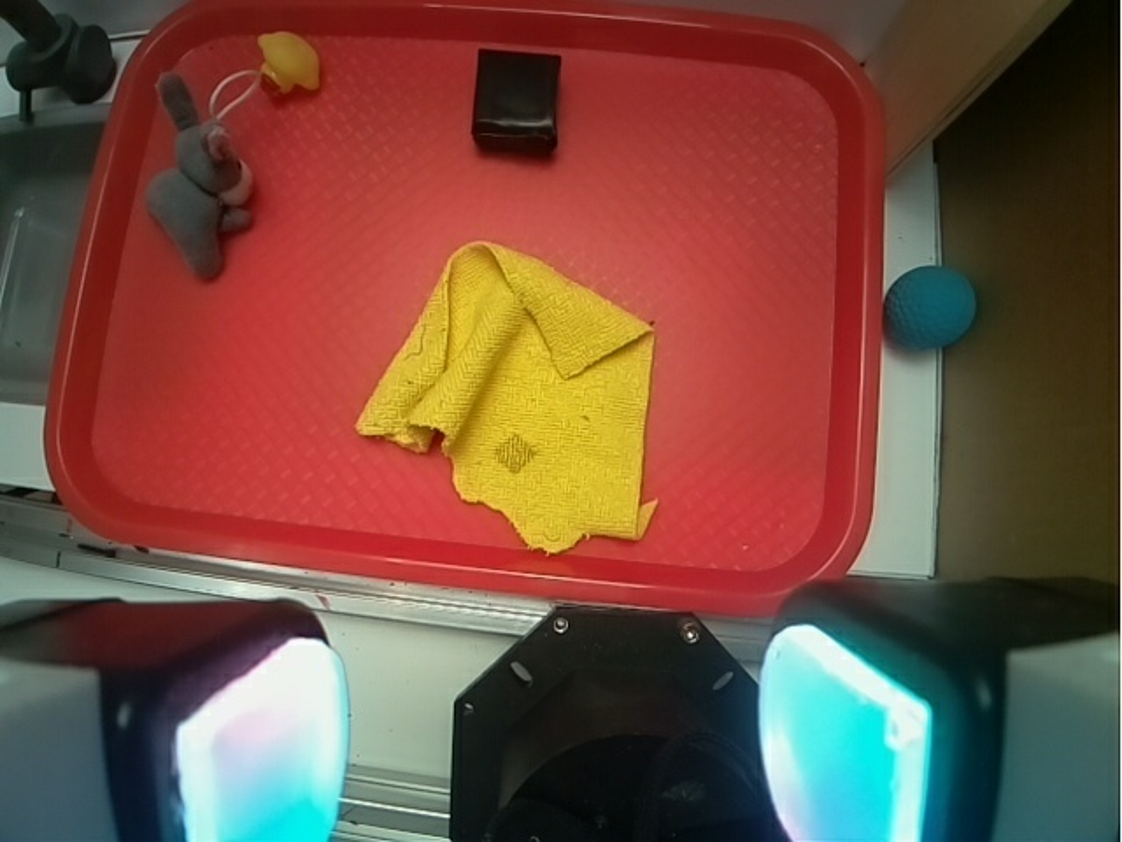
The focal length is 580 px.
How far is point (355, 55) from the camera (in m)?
0.31
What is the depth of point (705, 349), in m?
0.30
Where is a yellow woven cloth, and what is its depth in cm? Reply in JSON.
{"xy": [525, 395], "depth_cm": 29.5}
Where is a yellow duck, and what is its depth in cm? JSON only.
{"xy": [290, 65], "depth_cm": 30.0}
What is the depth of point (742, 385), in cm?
29.8
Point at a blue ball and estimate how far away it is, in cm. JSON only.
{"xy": [930, 309], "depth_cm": 28.2}
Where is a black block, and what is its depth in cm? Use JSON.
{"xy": [518, 99], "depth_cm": 29.0}
